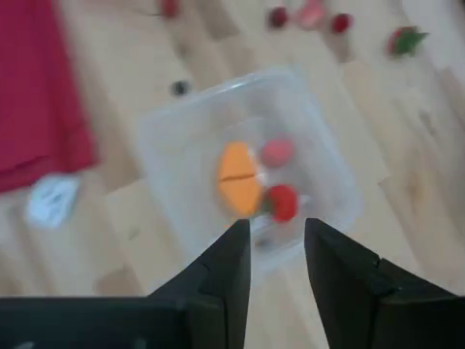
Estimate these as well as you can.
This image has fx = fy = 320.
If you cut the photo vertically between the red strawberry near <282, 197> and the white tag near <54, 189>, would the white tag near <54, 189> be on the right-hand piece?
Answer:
no
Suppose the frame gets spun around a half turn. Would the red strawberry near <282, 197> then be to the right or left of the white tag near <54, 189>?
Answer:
left
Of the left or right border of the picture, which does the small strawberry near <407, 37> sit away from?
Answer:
left
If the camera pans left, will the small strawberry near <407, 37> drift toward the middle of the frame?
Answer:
no
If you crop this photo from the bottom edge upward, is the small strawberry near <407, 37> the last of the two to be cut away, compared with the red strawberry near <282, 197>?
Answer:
yes
